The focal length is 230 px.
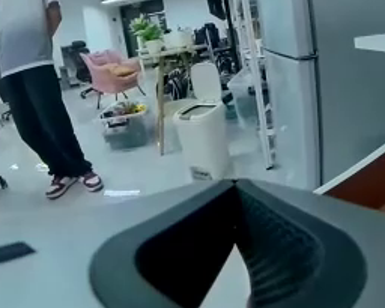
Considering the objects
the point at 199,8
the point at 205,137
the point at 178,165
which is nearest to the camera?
the point at 205,137

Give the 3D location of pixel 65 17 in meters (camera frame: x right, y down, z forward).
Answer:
(-2.579, -2.390, 3.668)

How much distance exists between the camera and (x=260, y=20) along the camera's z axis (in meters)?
0.781

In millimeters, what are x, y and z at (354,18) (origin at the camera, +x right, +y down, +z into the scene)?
(399, -310, 400)

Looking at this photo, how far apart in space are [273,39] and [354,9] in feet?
1.003

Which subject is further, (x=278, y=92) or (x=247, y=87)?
(x=247, y=87)

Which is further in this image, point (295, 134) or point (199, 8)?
point (199, 8)

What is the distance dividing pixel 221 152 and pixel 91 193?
0.845 metres

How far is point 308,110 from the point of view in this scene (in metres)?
0.535

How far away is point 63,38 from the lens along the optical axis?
3883 millimetres

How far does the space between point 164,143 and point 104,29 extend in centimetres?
319.0

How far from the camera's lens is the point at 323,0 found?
392 mm

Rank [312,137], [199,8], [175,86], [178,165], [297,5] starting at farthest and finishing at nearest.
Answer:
[199,8] → [175,86] → [178,165] → [312,137] → [297,5]

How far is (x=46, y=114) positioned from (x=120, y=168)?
62.0 cm

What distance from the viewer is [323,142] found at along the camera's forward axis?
1.899 ft

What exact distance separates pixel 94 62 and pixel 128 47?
123.4cm

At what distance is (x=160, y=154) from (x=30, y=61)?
1.033 metres

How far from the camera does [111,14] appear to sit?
3721 millimetres

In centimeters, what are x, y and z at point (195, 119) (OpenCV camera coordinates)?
(0.9, -16.4, 111.1)

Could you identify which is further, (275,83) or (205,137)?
(205,137)

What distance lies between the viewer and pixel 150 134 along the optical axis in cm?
204.6

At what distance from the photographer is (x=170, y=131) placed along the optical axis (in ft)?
6.723

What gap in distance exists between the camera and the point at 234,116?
2.035m
